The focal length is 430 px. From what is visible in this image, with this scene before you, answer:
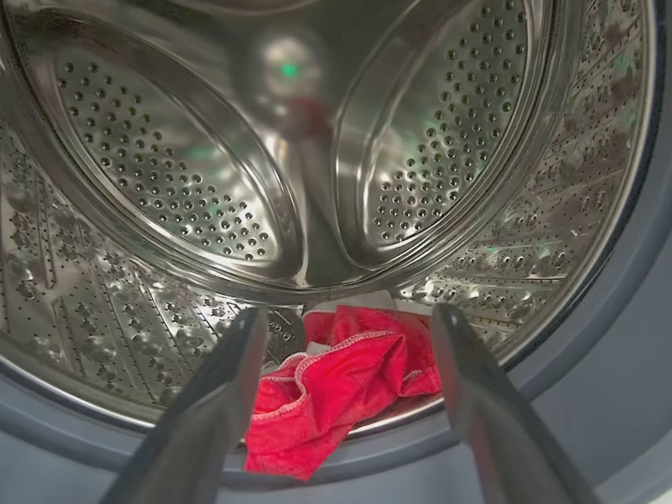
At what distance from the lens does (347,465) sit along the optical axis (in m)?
0.21

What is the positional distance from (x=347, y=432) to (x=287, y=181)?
297 millimetres

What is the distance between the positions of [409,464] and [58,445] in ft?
0.55

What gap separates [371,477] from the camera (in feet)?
0.68

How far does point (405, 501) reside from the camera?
192 mm

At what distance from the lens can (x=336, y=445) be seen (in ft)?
0.66

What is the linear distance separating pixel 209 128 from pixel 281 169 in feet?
0.26

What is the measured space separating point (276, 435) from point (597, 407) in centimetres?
13.3

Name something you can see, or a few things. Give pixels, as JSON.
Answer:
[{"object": "red garment", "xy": [330, 380]}]

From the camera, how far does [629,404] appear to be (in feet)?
0.44

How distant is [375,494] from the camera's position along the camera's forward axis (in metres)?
0.20

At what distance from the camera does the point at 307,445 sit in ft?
0.66

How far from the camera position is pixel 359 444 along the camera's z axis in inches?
8.54

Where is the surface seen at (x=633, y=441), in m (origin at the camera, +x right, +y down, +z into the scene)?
(0.092, 0.059, 0.127)

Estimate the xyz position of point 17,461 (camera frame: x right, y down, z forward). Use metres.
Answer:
(-0.141, 0.093, 0.188)
